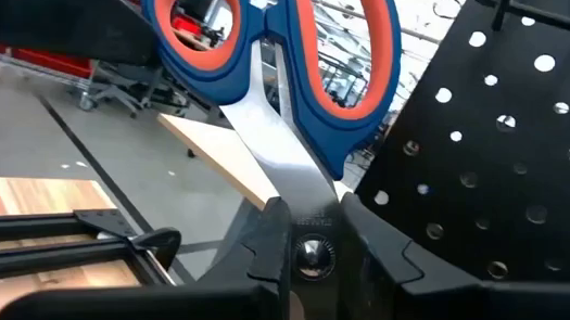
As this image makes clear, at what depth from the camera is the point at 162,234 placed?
0.467 m

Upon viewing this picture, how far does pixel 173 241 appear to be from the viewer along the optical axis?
0.477 m

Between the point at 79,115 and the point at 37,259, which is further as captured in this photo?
the point at 79,115

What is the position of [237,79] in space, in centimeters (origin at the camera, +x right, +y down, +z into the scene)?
(-1.4, -2.4, 10.3)

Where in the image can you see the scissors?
(275,51)

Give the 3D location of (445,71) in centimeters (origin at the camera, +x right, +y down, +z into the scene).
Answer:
(6.8, -3.8, 15.0)

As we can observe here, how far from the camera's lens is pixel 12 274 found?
0.335m

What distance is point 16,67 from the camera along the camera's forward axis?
3.079 metres

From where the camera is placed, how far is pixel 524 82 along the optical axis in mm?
137

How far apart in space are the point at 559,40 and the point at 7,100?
3155 mm

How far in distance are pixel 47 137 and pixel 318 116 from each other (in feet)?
8.786

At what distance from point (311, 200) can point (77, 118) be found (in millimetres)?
3160

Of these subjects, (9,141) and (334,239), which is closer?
(334,239)

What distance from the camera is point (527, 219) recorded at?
13.5cm

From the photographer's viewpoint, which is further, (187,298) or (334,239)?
(334,239)

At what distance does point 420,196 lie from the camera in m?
0.152

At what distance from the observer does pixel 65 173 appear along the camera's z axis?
6.519 feet

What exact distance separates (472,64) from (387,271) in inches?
4.60
